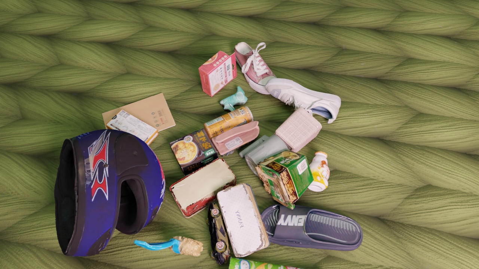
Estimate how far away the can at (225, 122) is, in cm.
105.1
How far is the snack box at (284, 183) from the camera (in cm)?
89.2
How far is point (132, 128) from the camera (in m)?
1.048
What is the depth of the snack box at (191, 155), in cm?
100.4
